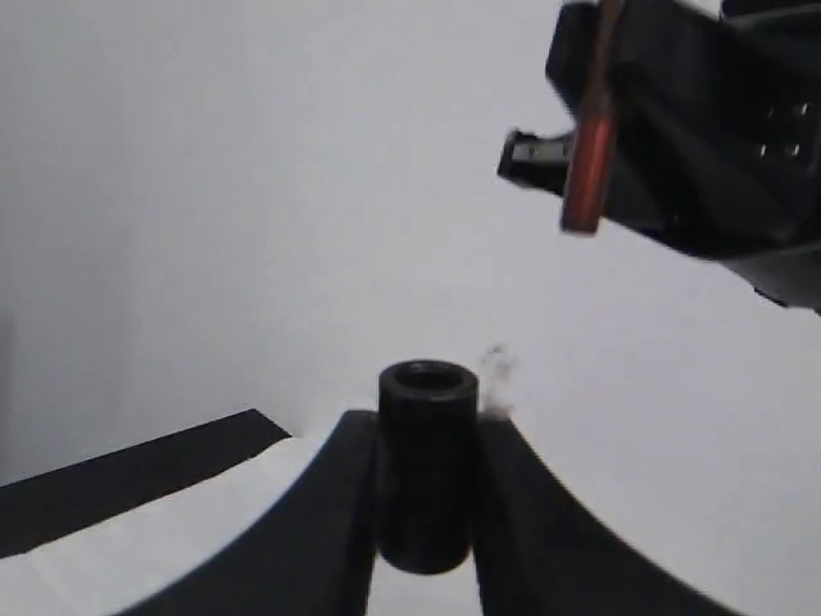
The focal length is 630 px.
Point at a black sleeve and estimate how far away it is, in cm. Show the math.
Pixel: (429, 481)
Endpoints: (429, 359), (429, 574)
Size in pixels = 574 - 359 = 215 px
Physical size ≈ 3.5 cm
Depth = focal length × physical size / size in pixels = 630 × 3.5 / 215 = 10.3 cm
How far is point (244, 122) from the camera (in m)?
0.750
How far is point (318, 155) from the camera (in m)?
0.712
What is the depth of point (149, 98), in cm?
80.7
